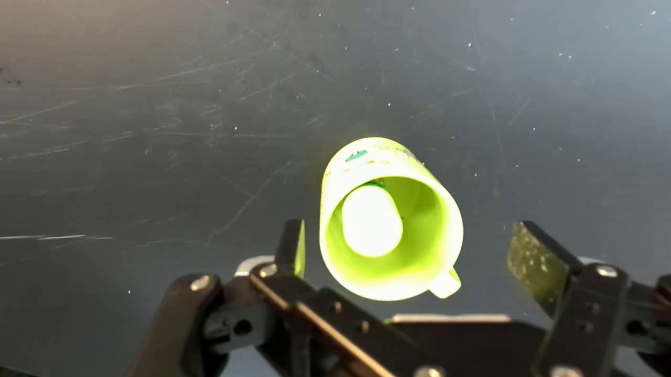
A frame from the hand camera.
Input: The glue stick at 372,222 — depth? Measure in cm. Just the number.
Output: 19.9
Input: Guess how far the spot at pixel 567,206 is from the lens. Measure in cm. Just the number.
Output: 33.0
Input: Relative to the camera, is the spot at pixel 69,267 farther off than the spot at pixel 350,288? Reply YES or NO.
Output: YES
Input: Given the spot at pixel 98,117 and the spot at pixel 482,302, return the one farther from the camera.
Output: spot at pixel 482,302
